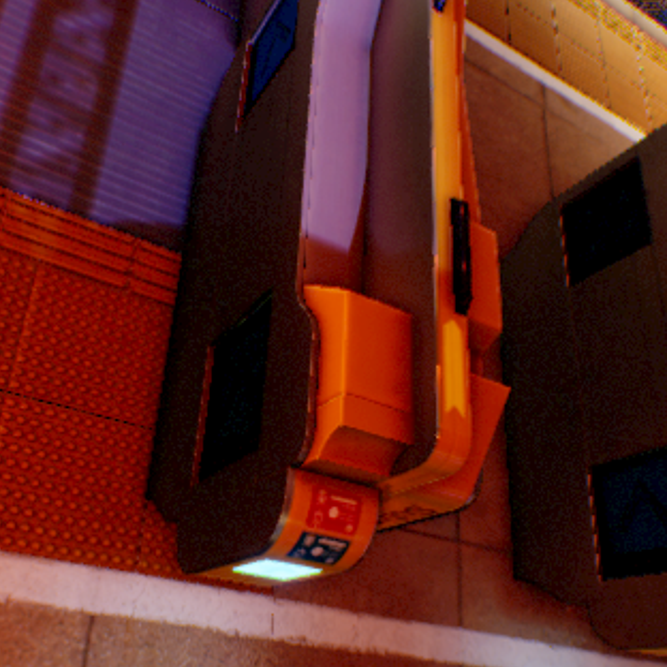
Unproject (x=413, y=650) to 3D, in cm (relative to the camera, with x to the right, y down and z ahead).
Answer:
(31, 125, 260)

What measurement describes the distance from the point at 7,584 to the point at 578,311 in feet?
8.64

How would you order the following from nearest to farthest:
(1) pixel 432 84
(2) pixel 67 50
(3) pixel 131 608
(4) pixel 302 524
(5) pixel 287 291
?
(4) pixel 302 524 < (5) pixel 287 291 < (1) pixel 432 84 < (3) pixel 131 608 < (2) pixel 67 50

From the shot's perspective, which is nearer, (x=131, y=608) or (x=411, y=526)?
(x=131, y=608)

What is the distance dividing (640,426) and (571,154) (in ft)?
8.37

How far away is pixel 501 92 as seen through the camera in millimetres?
4650

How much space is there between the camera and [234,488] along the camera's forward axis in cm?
165

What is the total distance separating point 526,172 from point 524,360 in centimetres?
150

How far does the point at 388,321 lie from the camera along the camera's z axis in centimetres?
156

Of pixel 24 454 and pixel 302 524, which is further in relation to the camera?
pixel 24 454

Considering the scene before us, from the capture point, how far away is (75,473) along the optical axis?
2130mm

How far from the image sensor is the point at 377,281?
1.79 meters

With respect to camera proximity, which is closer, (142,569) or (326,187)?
(326,187)

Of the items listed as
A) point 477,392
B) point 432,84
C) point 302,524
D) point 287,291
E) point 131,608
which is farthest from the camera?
point 131,608

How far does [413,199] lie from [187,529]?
1.06 m

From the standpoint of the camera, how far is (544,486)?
10.1 feet

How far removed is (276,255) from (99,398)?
0.88 meters

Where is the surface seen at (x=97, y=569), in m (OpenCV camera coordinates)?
(-0.76, 0.76, 2.05)

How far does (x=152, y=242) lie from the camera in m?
2.68

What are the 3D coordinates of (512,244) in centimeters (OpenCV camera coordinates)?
(97, -47, 407)

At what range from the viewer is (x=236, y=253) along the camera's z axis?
7.14ft

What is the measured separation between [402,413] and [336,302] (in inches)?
11.3

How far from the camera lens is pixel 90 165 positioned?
2661mm
